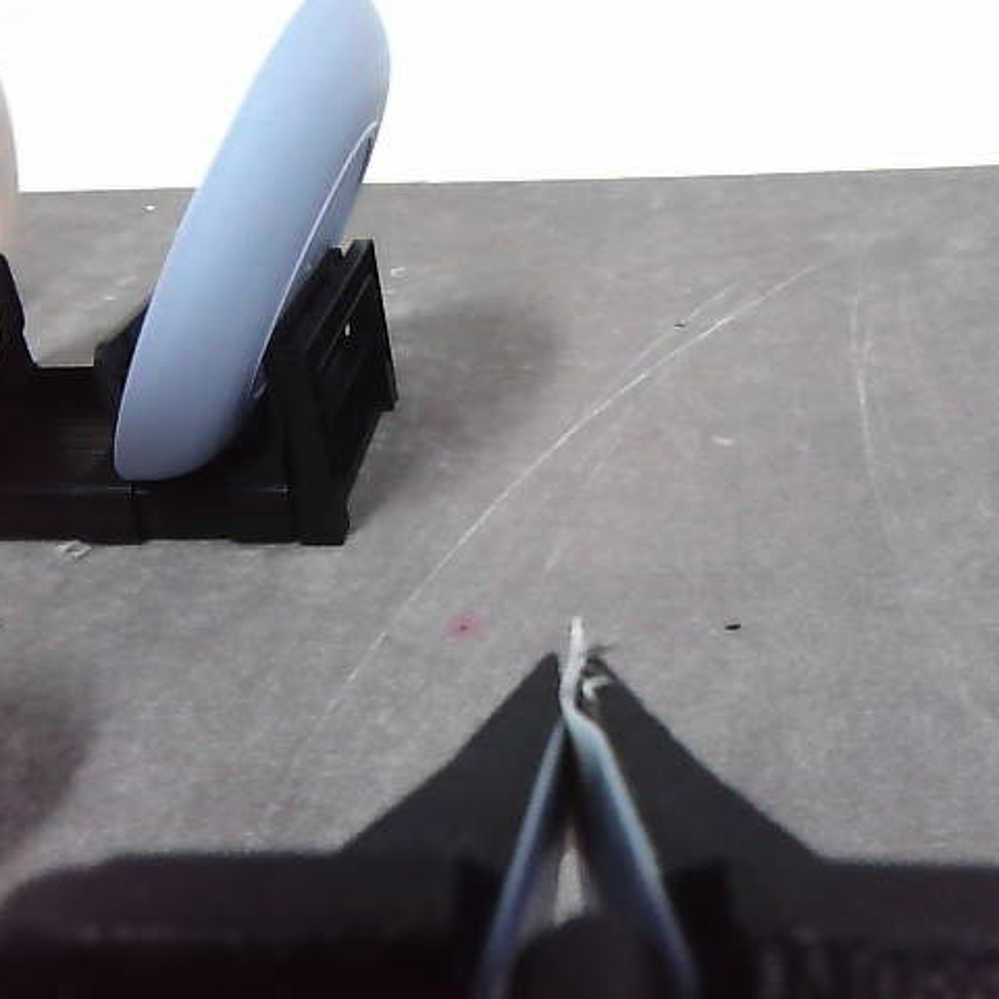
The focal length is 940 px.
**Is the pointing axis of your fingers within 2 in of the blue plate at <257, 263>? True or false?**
false

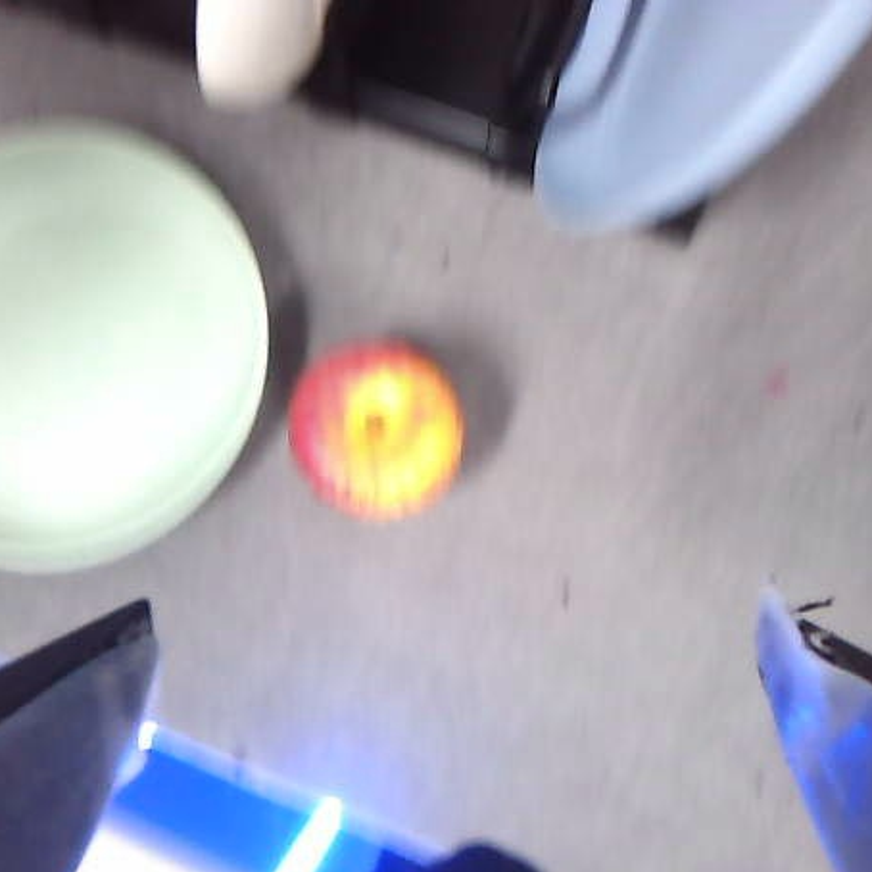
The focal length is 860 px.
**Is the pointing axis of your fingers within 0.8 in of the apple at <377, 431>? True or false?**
false

